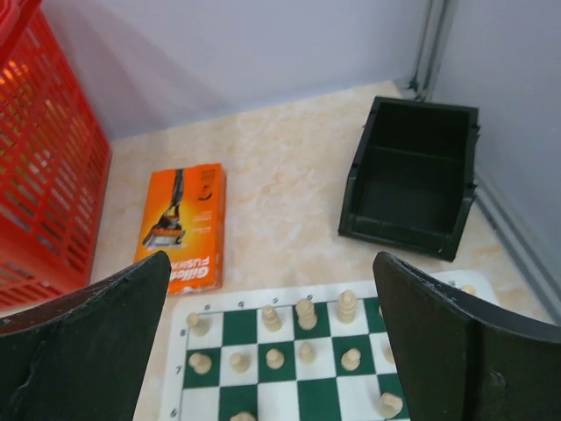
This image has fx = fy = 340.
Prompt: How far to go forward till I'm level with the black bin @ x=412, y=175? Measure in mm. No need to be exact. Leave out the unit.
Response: 236

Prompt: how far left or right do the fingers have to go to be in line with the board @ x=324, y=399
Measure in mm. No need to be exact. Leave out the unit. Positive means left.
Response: -44

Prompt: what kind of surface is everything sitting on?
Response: A light wood-look tabletop with pale walls or panels around it.

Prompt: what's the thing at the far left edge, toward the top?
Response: a red slatted plastic basket

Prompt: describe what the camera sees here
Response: Two dark gripper fingers are over a green and white checkered board with small beige pieces, with an orange box, an empty black bin and a red basket around it.

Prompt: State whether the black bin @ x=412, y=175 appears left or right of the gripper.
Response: right

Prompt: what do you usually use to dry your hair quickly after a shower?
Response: a hair dryer

